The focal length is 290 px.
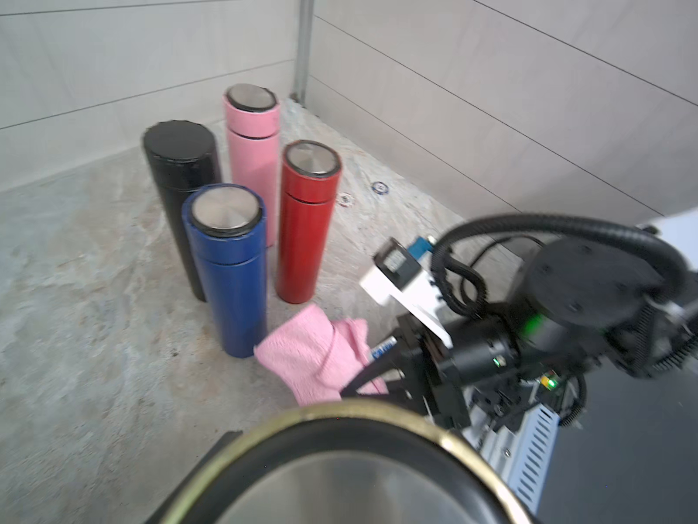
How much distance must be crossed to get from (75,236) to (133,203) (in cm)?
9.4

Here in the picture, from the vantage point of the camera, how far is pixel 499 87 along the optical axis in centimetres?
56.9

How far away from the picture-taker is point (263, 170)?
386mm

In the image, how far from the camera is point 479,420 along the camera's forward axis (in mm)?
402

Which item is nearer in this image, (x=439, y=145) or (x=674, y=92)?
(x=674, y=92)

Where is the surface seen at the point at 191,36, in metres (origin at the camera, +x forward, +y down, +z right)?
(0.564, -0.399, -0.299)

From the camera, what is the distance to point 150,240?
1.500ft

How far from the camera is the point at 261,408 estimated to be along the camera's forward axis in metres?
0.354

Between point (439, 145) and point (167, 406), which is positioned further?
point (439, 145)

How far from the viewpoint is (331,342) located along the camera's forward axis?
0.272 m

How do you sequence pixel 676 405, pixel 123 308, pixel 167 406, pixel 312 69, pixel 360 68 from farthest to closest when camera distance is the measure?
pixel 312 69, pixel 360 68, pixel 676 405, pixel 123 308, pixel 167 406

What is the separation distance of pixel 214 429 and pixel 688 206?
0.775 meters

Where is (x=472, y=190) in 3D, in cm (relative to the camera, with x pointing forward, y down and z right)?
(68.8, -15.3, 28.3)

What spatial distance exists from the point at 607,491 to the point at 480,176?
54.4cm

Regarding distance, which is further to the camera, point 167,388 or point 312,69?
point 312,69

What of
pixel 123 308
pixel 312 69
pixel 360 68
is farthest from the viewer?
pixel 312 69

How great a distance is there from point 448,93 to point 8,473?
82.8cm

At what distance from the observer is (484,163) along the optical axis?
0.646 m

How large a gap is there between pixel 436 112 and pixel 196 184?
1.824ft

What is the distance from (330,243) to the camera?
0.535 m

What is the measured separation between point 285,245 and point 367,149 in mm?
530

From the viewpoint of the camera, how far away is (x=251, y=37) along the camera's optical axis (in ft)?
2.146

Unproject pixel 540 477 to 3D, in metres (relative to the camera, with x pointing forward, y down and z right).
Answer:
(0.376, 0.264, 0.250)
